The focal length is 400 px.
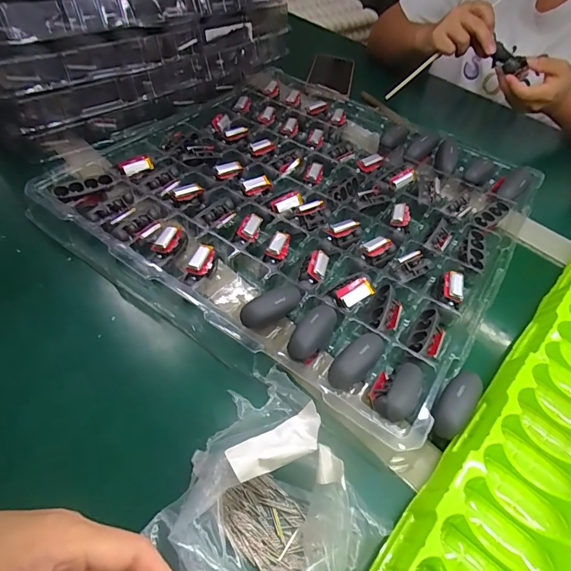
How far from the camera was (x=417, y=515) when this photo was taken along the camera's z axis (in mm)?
265

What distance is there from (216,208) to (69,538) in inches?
13.00

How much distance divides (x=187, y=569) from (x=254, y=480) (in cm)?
7.0

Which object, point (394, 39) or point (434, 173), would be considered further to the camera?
point (394, 39)

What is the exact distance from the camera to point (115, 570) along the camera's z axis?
8.13 inches

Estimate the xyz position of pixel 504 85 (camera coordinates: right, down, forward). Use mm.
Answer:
(297, -271, 540)

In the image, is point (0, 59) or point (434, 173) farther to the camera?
point (434, 173)

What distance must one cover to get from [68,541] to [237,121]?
51.9 cm

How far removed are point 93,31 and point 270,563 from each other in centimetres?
56.5

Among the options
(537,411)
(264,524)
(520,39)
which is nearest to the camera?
(264,524)

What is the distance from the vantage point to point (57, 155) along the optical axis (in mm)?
506

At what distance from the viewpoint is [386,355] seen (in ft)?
1.12

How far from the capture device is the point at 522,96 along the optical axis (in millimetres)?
535

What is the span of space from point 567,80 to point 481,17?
0.14 m

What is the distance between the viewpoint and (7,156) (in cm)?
53.4

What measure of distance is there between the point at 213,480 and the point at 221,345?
12.4cm

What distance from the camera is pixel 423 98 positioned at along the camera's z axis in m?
0.83

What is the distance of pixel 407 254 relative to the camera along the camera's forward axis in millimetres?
433

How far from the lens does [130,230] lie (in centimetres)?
41.3

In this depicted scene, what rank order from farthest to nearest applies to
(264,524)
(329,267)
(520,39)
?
(520,39) > (329,267) > (264,524)

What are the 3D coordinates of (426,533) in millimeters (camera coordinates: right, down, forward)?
(87, 154, 247)

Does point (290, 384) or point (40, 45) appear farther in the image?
point (40, 45)

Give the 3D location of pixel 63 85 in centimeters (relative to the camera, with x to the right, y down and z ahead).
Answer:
(-26.0, -23.4, 46.6)
